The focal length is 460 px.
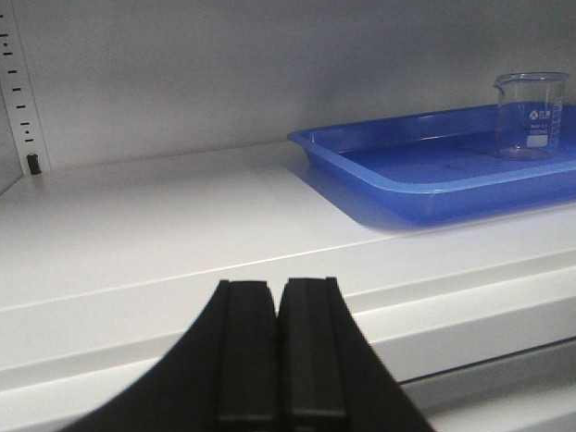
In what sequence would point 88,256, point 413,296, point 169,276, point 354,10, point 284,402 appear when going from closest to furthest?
point 284,402 → point 413,296 → point 169,276 → point 88,256 → point 354,10

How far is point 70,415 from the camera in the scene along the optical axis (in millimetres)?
185

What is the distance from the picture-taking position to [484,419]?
0.243m

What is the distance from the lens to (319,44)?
1.946 ft

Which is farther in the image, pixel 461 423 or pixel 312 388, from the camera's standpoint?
pixel 461 423

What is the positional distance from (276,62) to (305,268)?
0.395 m

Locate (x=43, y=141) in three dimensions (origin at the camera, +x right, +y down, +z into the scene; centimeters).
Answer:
(-29.2, -9.0, 54.1)

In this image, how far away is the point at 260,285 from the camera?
11.5 cm

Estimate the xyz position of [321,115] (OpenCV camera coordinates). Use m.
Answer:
(0.047, -0.139, 0.624)

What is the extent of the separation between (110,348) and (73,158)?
0.410 m

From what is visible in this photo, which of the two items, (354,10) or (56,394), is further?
(354,10)

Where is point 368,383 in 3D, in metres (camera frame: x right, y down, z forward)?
(0.014, 0.029, 0.081)

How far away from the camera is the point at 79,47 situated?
1.709 ft

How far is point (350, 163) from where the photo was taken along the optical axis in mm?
347

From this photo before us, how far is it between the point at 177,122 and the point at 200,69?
73mm

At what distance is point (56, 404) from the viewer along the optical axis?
188 millimetres

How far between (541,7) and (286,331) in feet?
2.448

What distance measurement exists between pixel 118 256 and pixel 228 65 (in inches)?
13.69

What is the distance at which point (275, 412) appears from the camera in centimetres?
7.7

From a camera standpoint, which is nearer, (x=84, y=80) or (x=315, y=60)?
(x=84, y=80)

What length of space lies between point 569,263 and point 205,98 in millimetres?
448

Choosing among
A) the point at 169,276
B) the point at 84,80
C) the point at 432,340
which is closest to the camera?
the point at 432,340

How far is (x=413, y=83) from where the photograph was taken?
64.5cm
